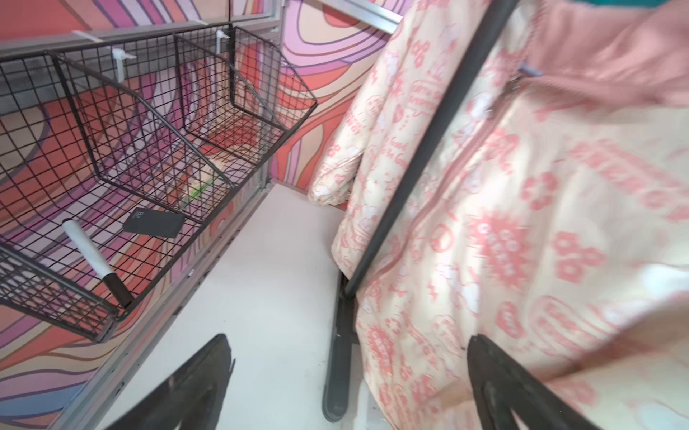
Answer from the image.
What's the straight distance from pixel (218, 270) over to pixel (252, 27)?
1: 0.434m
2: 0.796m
1: 0.434m
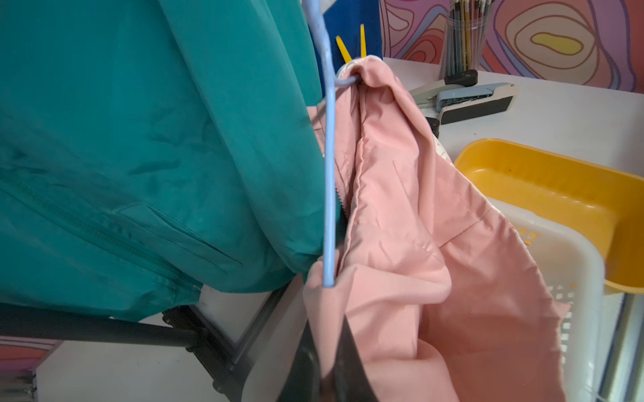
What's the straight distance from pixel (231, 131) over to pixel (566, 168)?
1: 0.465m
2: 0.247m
1: 0.465m
